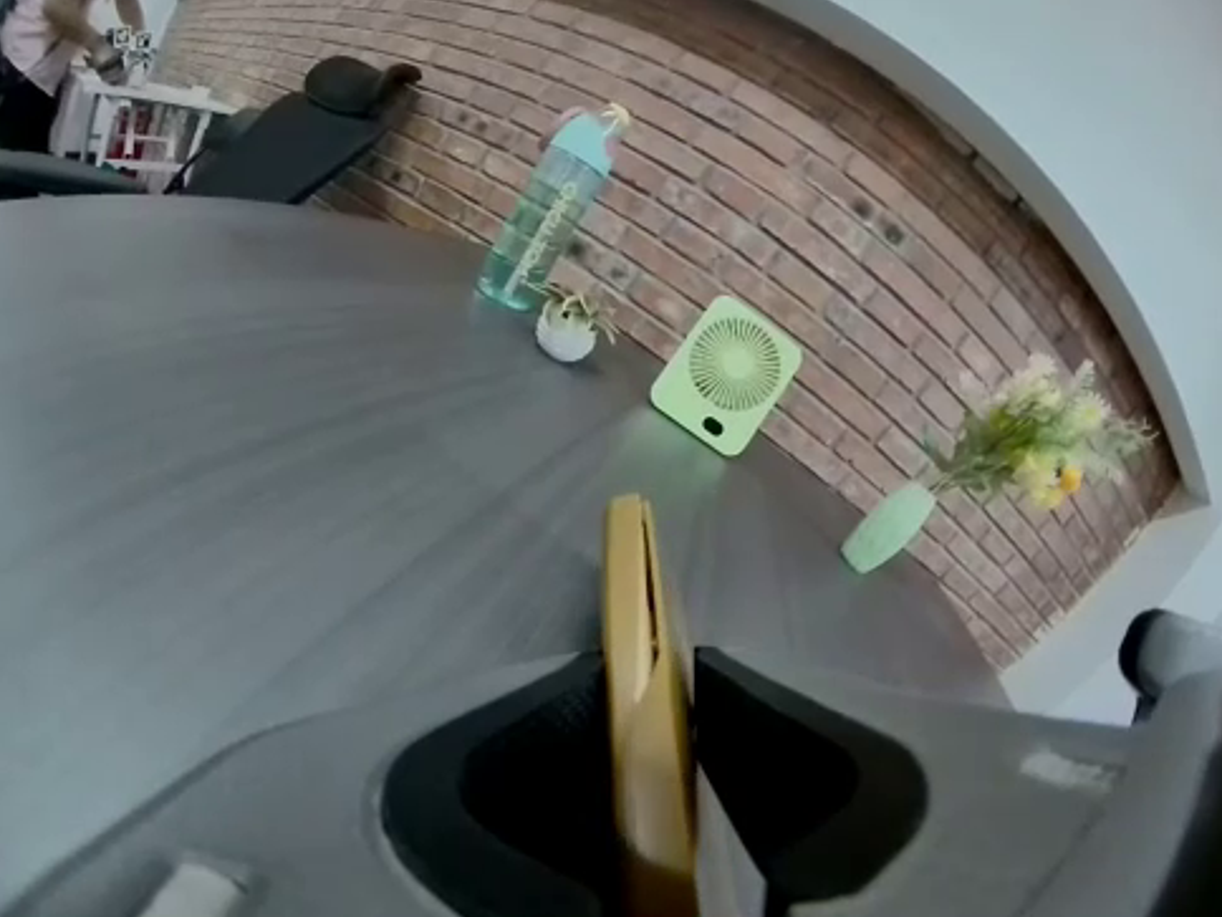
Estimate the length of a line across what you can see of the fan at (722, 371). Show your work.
Physical size ≈ 13.6 cm
Opposite edges: (682, 344), (774, 407)
Size in the image = sqrt((774 - 682)^2 + (407 - 344)^2) = 112 px
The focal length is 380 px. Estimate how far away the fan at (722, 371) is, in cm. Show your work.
Distance = focal length * physical size / size in the image = 380 * 13.6 / 112 = 46.1 cm
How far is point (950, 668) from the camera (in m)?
0.369
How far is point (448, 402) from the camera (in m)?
0.221
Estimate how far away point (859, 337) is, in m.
0.633
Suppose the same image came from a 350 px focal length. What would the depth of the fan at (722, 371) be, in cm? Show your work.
Distance = focal length * physical size / size in the image = 350 * 13.6 / 112 = 42.5 cm
